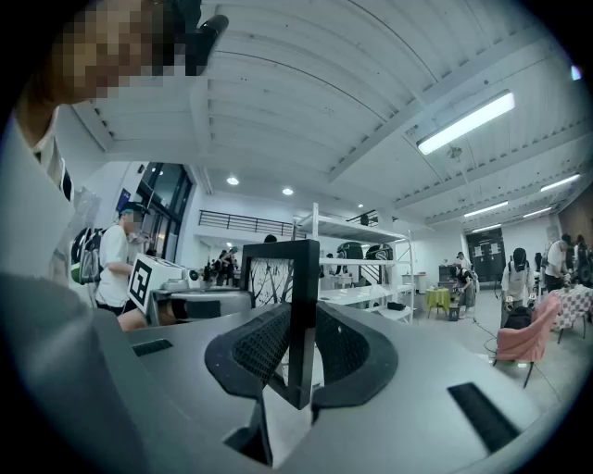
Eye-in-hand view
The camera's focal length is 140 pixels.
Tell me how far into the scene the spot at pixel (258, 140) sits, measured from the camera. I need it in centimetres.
~162.6 centimetres
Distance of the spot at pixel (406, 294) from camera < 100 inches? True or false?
False
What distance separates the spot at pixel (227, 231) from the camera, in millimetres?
~6939 millimetres
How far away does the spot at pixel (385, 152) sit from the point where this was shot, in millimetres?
~1671 millimetres
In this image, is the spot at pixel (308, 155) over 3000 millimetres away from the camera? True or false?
False
